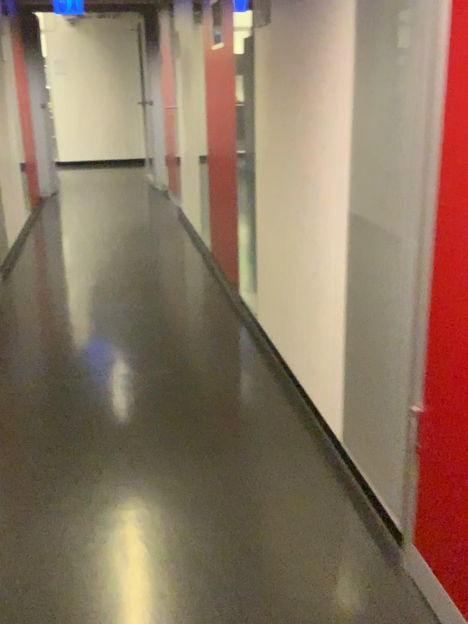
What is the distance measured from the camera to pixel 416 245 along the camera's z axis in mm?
1548

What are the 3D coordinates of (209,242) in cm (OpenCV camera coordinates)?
(-17, -48, 452)

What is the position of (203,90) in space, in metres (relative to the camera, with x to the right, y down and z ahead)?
(-0.21, -1.53, 4.45)

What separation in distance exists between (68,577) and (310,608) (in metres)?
0.65

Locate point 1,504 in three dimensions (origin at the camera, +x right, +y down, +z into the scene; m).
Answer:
(-0.74, 0.61, 2.10)

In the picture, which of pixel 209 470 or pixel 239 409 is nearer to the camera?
pixel 209 470

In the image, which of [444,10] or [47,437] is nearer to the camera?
[444,10]

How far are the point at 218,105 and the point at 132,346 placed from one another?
5.61 feet

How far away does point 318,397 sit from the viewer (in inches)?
95.3

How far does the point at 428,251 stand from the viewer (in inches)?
58.8

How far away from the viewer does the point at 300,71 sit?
2305 mm

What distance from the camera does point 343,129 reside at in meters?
1.95

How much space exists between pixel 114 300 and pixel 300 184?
6.30 feet

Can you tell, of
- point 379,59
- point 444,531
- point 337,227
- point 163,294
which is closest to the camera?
point 444,531

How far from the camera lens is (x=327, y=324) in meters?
2.27

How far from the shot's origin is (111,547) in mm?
1902

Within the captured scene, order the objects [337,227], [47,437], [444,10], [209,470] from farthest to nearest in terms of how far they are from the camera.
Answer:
[47,437], [209,470], [337,227], [444,10]

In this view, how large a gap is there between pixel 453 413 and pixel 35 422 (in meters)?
1.71

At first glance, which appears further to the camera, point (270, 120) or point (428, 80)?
point (270, 120)

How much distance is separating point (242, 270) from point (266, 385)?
3.44 ft

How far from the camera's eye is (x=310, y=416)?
258 cm

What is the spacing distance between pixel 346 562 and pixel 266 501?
1.12 feet

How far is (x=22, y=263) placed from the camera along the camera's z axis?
16.1 ft
